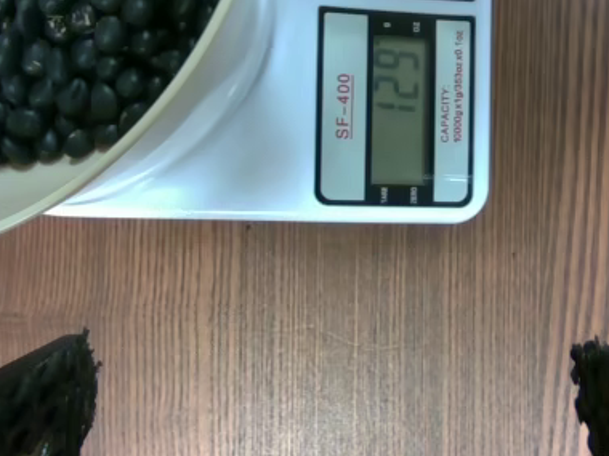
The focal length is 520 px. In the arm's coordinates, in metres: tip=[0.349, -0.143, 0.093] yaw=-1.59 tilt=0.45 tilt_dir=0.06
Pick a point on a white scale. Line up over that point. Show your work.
White scale: at (350, 143)
Spot straight below the gripper: (356, 270)
Gap right in the image ~ -0.002 m
Gap up in the image ~ 0.048 m
Image right, in the arm's axes = (cos(yaw), sin(yaw)) = (cos(-1.59), sin(-1.59)) = (-0.019, -1.000)
Image up, in the arm's axes = (-sin(yaw), cos(yaw)) = (1.000, -0.019)
Move = gap right * image right + gap up * image up = -0.002 * (-0.019, -1.000) + 0.048 * (1.000, -0.019) = (0.048, 0.001) m
Target = tip + move = (0.349, -0.143) + (0.048, 0.001) = (0.397, -0.142) m
Length of the move = sqrt(0.048**2 + 0.001**2) = 0.048 m
Already lined up (within 0.02 m)? 0.048 >= 0.02, so no
